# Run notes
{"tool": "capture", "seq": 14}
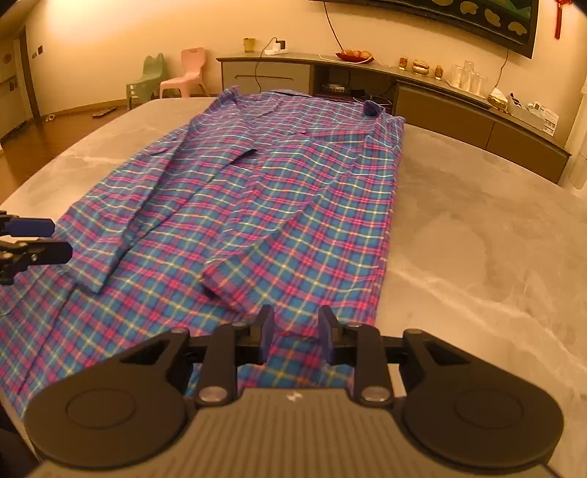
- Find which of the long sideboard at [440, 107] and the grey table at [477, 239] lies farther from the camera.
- The long sideboard.
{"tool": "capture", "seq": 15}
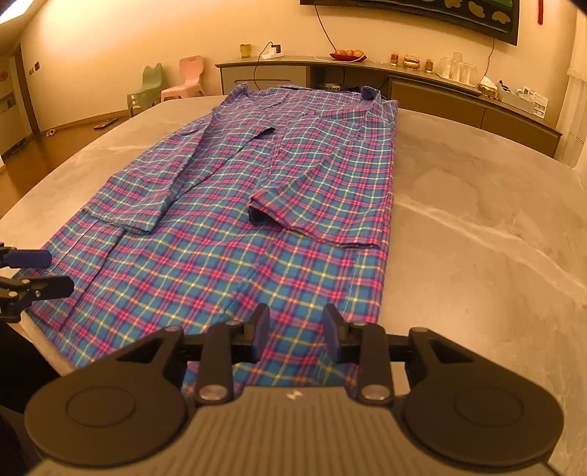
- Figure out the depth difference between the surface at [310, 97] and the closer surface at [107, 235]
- 27.4 cm.
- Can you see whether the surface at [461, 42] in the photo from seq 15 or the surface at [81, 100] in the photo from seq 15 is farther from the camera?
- The surface at [81, 100] in the photo from seq 15.
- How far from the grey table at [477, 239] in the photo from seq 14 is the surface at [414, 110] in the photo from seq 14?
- 132.4 cm.
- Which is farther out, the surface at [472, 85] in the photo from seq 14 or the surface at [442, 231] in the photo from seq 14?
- The surface at [472, 85] in the photo from seq 14.
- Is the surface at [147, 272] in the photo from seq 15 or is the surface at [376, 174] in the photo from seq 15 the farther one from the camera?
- The surface at [376, 174] in the photo from seq 15.
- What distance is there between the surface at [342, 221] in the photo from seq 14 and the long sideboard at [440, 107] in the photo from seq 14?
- 140.8 cm.
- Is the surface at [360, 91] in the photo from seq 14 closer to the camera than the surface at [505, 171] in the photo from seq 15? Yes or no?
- No.
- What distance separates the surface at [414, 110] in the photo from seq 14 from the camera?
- 123.9 cm.
